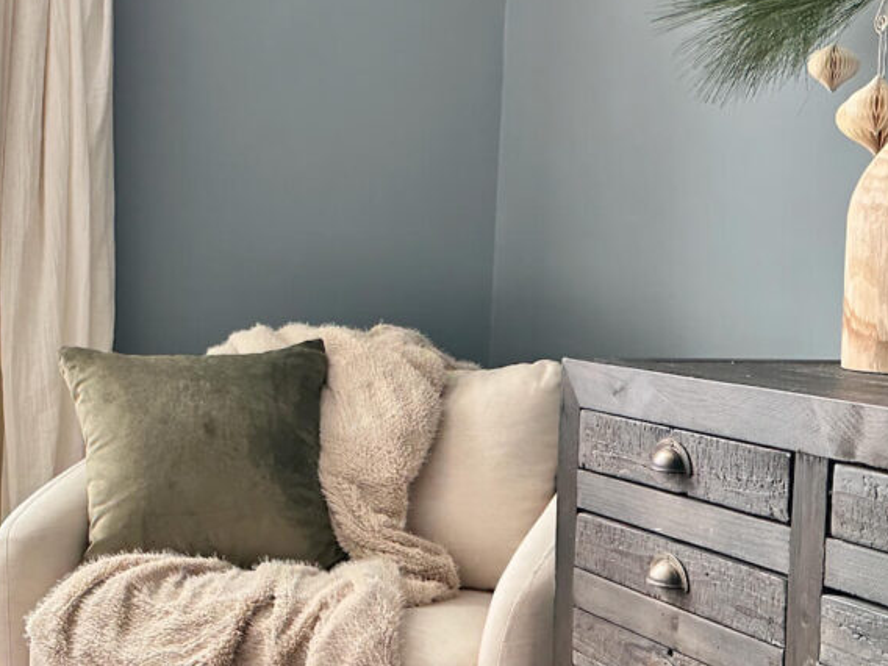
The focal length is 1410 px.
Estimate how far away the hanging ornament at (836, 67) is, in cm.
180.5
